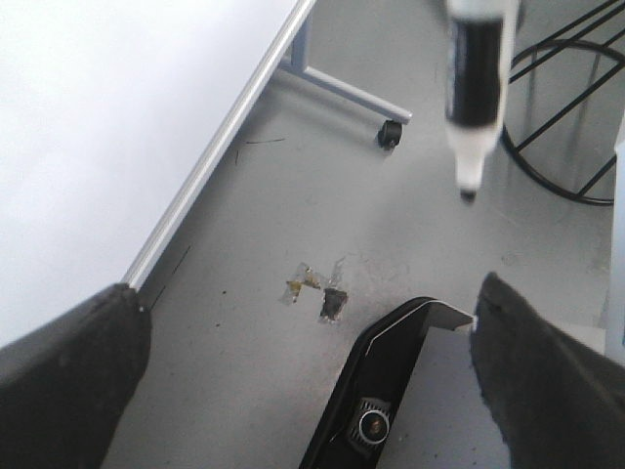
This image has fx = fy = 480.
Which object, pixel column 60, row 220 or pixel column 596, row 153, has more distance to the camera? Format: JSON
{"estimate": "pixel column 596, row 153"}
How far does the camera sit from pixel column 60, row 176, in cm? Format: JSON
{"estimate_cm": 29.1}
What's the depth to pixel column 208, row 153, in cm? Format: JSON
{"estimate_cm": 38.8}
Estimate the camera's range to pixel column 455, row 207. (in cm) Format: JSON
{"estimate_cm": 108.1}
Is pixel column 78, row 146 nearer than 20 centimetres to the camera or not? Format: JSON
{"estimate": false}
